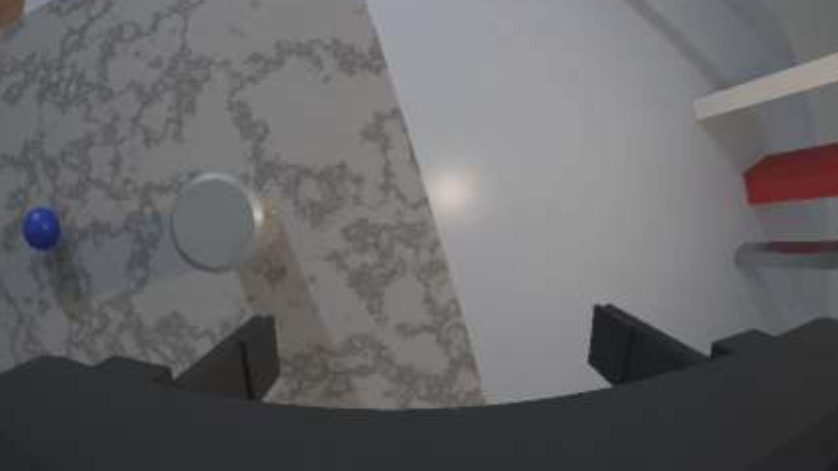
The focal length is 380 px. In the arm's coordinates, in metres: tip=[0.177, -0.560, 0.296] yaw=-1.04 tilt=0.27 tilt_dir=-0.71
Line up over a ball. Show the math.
Ball: at (41, 228)
Where the gripper would land: (354, 272)
Offset right in the image ≈ -0.287 m
Offset up in the image ≈ 0.034 m
Image right, in the arm's axes = (cos(yaw), sin(yaw)) = (cos(-1.04), sin(-1.04)) = (0.506, -0.862)
Image up, in the arm's axes = (-sin(yaw), cos(yaw)) = (0.862, 0.506)
Move = offset right × image right + offset up × image up = -0.287 × (0.506, -0.862) + 0.034 × (0.862, 0.506) = (-0.116, 0.265) m
Goal = tip + move = (0.177, -0.560) + (-0.116, 0.265) = (0.061, -0.295) m
Distance to move = √((-0.116)² + 0.265²) = 0.289 m
Lined up before moving (within 0.02 m)? 0.289 ≥ 0.02, so no
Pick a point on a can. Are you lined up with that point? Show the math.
Can: at (222, 222)
Where the gripper would land: (354, 272)
Offset right in the image ≈ -0.085 m
Offset up in the image ≈ 0.042 m
Image right, in the arm's axes = (cos(yaw), sin(yaw)) = (cos(-1.04), sin(-1.04)) = (0.506, -0.862)
Image up, in the arm's axes = (-sin(yaw), cos(yaw)) = (0.862, 0.506)
Move = offset right × image right + offset up × image up = -0.085 × (0.506, -0.862) + 0.042 × (0.862, 0.506) = (-0.007, 0.095) m
Goal = tip + move = (0.177, -0.560) + (-0.007, 0.095) = (0.170, -0.465) m
Distance to move = √((-0.007)² + 0.095²) = 0.095 m
Lined up (within 0.02 m)? 0.095 ≥ 0.02, so no
